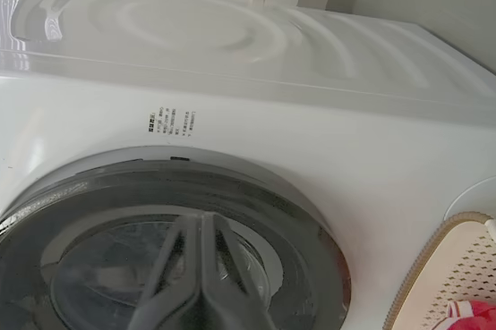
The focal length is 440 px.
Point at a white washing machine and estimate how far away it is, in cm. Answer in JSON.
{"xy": [69, 108], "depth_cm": 45.8}
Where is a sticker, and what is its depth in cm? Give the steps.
Position in the image: (169, 122)
Edge pixels: (149, 120), (194, 122)
Size in the image = √((194 - 149)² + (122 - 120)²) = 45 px
Real size ≈ 4.8 cm
Depth = focal length · real size / size in the image = 440 · 4.8 / 45 = 46.9 cm
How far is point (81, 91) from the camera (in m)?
0.447
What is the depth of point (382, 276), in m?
0.590
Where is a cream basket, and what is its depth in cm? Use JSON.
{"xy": [491, 262], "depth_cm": 54.4}
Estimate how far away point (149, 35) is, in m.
0.585
